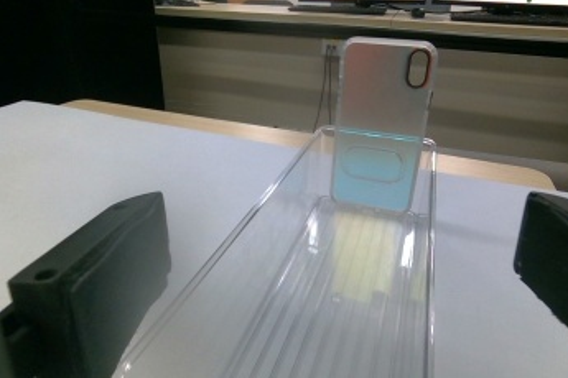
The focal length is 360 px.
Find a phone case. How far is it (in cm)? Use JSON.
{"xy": [387, 64], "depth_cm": 27.7}
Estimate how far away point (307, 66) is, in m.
1.50
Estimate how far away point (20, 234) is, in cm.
29.2
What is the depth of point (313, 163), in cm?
30.4
